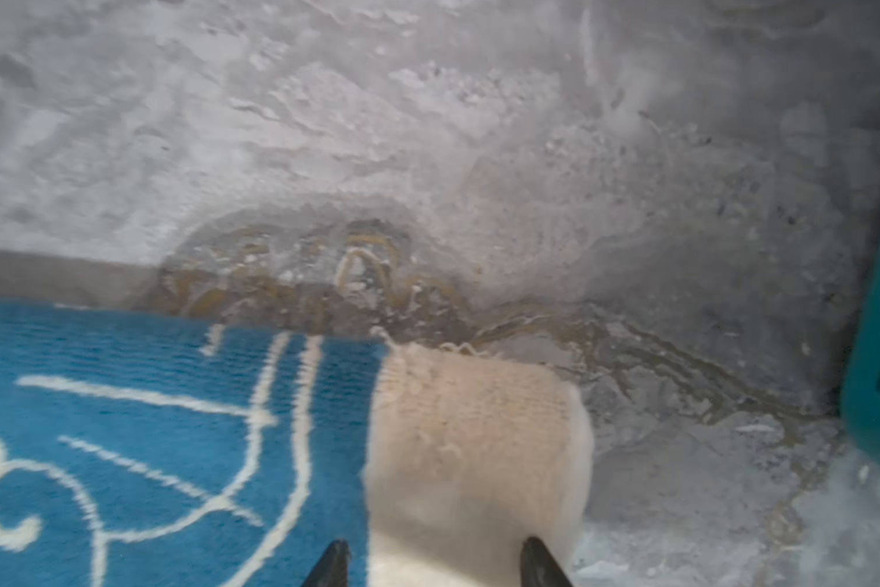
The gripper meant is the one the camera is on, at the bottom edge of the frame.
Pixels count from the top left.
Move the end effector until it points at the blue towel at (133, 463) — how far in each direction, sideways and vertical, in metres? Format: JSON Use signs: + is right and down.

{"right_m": -0.086, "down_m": -0.006}

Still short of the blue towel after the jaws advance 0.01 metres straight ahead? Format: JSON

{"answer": true}

